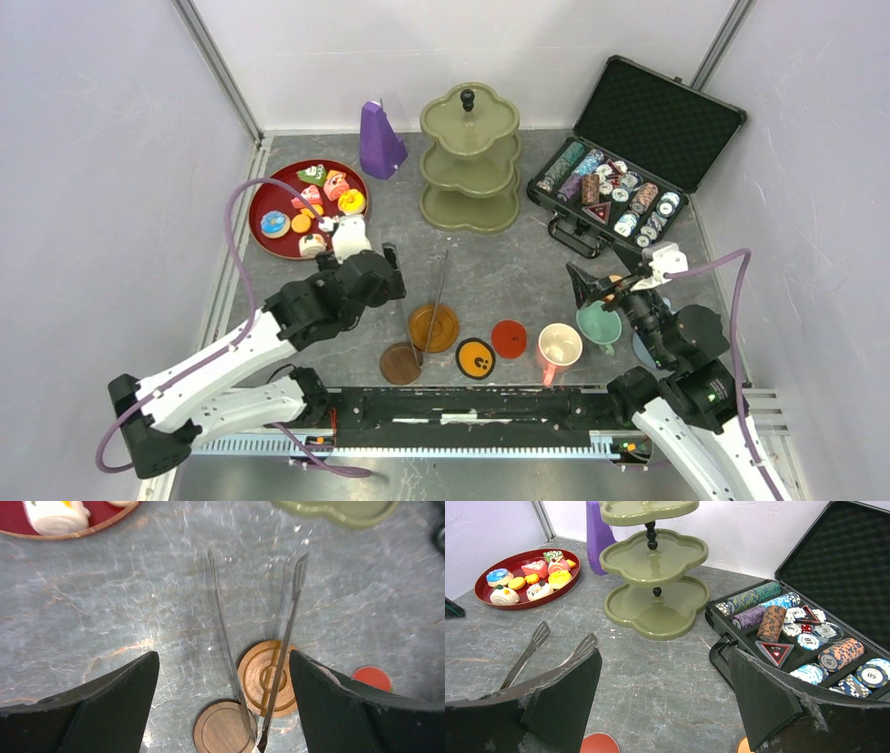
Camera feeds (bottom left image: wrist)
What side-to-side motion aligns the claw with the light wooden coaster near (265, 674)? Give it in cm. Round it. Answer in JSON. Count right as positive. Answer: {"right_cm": 6}
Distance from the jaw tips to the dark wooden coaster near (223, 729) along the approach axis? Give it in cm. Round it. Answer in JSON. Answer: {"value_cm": 1}
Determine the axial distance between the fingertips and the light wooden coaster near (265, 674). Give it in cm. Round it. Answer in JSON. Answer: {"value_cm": 7}
